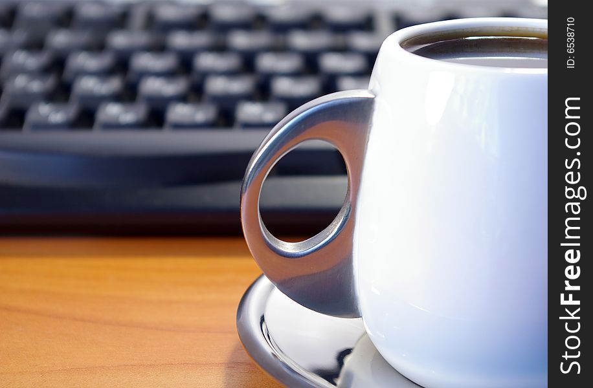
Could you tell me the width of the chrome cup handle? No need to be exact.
Around 0.03 m.
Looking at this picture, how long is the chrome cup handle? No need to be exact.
Around 0.05 m.
